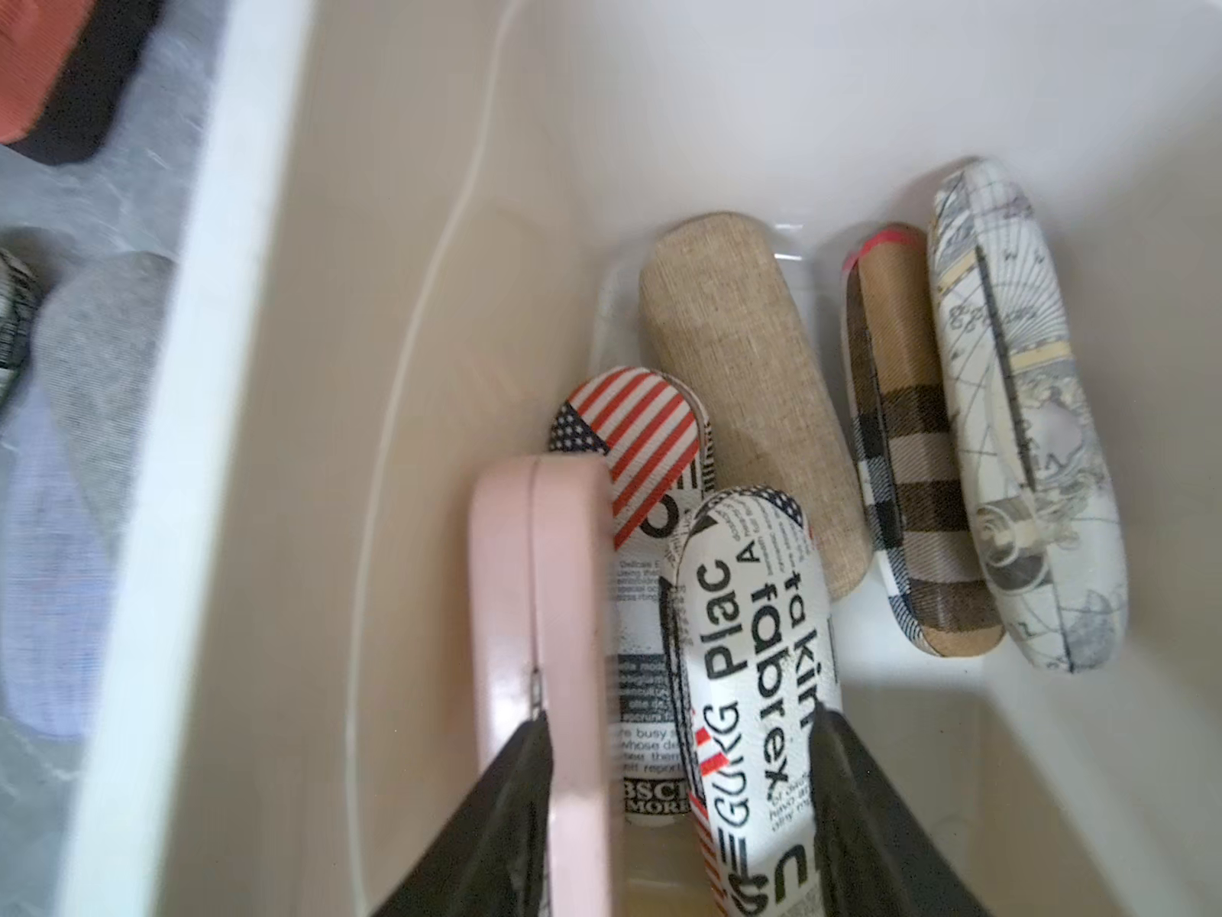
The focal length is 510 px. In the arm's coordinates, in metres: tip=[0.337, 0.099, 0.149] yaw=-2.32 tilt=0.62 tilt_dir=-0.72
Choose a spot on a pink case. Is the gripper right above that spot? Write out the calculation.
Pink case: pixel (538, 595)
Where the gripper would land: (670, 674)
Offset right in the picture ≈ -0.030 m
Offset up in the picture ≈ 0.024 m
Picture right, in the arm's axes = (cos(yaw), sin(yaw)) = (cos(-2.32), sin(-2.32)) = (-0.681, -0.732)
Picture up, in the arm's axes = (-sin(yaw), cos(yaw)) = (0.732, -0.681)
Move = offset right * picture right + offset up * picture up = -0.030 * (-0.681, -0.732) + 0.024 * (0.732, -0.681) = (0.038, 0.006) m
New position = tip + move = (0.337, 0.099) + (0.038, 0.006) = (0.375, 0.105) m
Distance to move = sqrt(0.038^2 + 0.006^2) = 0.038 m
Lined up (within 0.02 m)? 0.038 >= 0.02, so no
